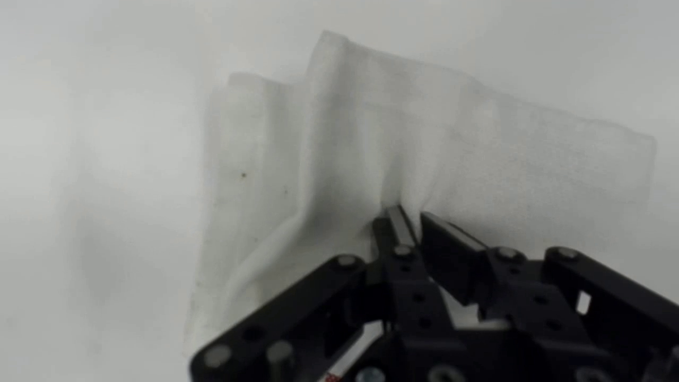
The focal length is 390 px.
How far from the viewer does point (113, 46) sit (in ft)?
0.607

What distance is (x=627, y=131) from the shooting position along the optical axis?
15.8 cm

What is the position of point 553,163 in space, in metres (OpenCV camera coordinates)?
(0.087, -0.012, 0.161)

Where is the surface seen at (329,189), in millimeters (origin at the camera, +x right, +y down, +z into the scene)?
(-5, -2, 168)

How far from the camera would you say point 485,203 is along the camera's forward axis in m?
0.164

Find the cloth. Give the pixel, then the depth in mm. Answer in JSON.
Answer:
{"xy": [520, 175], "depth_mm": 161}

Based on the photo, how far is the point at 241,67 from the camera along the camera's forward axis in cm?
17.9

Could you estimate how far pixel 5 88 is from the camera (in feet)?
0.639

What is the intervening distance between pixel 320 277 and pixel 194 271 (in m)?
0.106

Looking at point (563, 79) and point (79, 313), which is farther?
point (79, 313)

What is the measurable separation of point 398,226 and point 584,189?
8.1cm

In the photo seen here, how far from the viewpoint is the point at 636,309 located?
10.2 cm

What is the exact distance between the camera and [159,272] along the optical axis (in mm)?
197

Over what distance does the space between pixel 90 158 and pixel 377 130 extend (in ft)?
0.469

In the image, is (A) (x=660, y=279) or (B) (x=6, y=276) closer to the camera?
(A) (x=660, y=279)

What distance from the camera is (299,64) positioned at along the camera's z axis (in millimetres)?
175

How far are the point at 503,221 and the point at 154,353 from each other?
184mm

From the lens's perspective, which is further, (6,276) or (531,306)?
(6,276)
